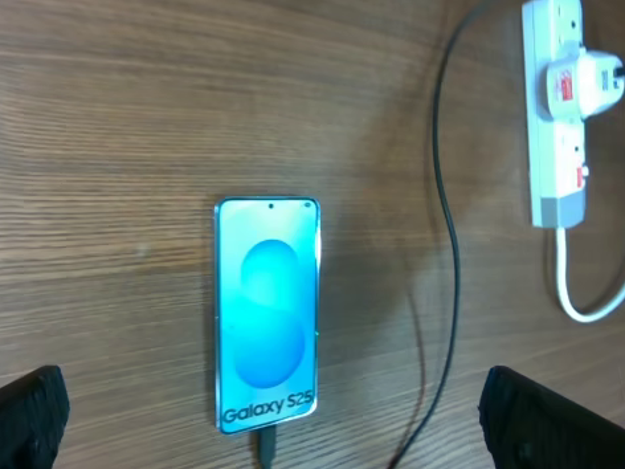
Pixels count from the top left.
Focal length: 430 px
- Tell me the distance between the camera and pixel (303, 447).
(A) 29.7 cm
(B) 53.5 cm
- (A)
- Say how much deeper pixel (539, 199) sits than pixel (229, 146).
(A) 9.7 cm
(B) 16.2 cm
(C) 27.0 cm
(D) 45.0 cm
- (B)
- I want to know how far pixel (453, 248) is from pixel (539, 199).
(A) 20.2 cm
(B) 6.6 cm
(C) 11.6 cm
(D) 35.2 cm
- (C)
- I'd like the distance from the camera to pixel (574, 52).
(A) 27.6 cm
(B) 38.9 cm
- (B)
- Depth to pixel (453, 248), please.
(A) 69.5 cm
(B) 35.9 cm
- (B)
